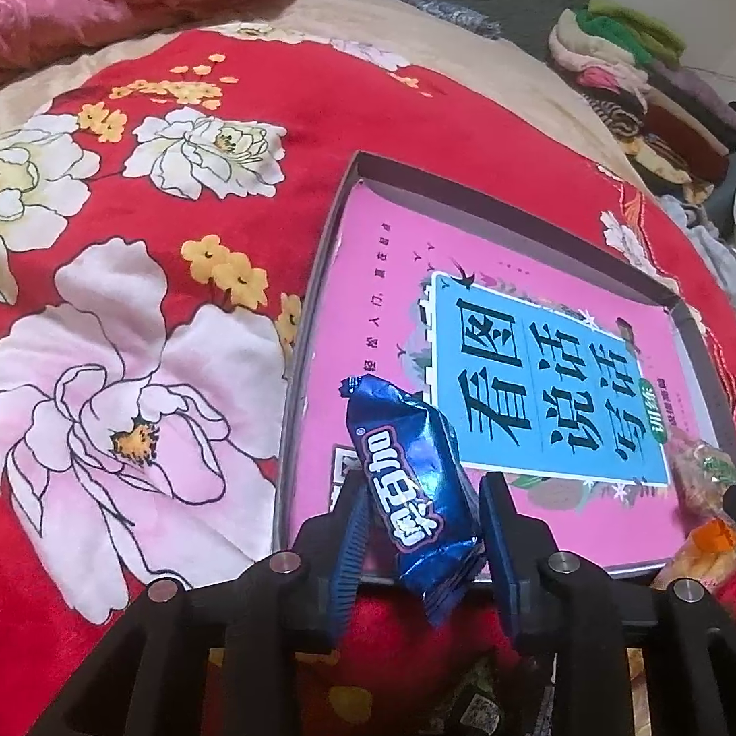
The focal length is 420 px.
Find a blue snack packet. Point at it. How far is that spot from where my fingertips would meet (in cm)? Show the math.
Where the fingertips would meet: at (428, 484), depth ≈ 13.1 cm
Blue snack packet: at (414, 481), depth ≈ 11.1 cm
Forward = object depth − fingertip depth = 11.1 − 13.1 = -2.0 cm
Right of the fingertips ≈ -0.4 cm
Down from the fingertips ≈ -0.6 cm
Straight-line distance = √(forward² + right² + down²) = √((-2.0)² + (-0.4)² + (-0.6)²) = 2.1 cm
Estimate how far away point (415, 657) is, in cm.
11.9
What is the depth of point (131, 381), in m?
0.141
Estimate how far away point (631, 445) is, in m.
0.231
